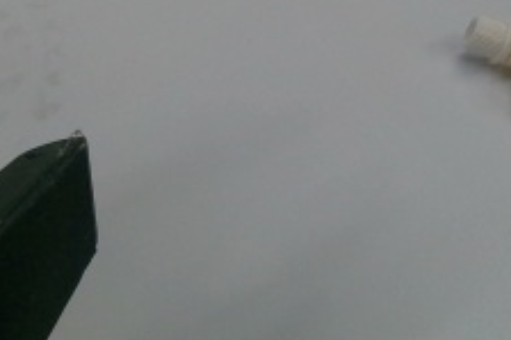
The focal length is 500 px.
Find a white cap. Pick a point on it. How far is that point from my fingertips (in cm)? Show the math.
Where the fingertips would meet: pixel (296, 162), depth ≈ 11.4 cm
White cap: pixel (489, 33), depth ≈ 23.0 cm
Ahead = object depth − fingertip depth = 23.0 − 11.4 = 11.6 cm
Right of the fingertips ≈ 10.0 cm
Down from the fingertips ≈ -5.3 cm
Straight-line distance = √(ahead² + right² + down²) = √(11.6² + 10.0² + (-5.3)²) = 16.2 cm
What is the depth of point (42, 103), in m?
0.233
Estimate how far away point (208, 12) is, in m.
0.280
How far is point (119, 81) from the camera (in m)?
0.242
